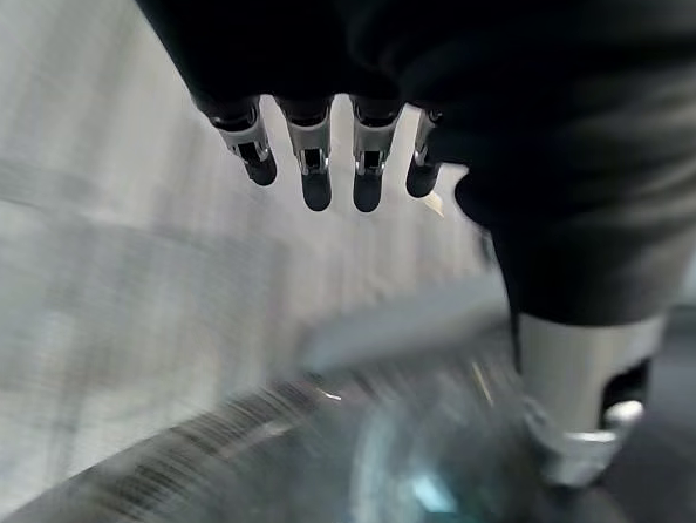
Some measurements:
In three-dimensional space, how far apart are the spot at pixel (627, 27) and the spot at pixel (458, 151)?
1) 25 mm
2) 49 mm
1
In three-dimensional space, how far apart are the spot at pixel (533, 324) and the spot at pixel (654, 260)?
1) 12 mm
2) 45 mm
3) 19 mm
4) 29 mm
4
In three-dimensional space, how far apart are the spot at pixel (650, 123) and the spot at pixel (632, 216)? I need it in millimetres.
16 mm
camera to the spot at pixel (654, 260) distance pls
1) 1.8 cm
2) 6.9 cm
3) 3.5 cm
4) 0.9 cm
2
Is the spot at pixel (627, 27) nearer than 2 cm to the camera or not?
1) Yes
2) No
2
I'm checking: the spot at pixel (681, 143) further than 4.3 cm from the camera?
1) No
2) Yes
2
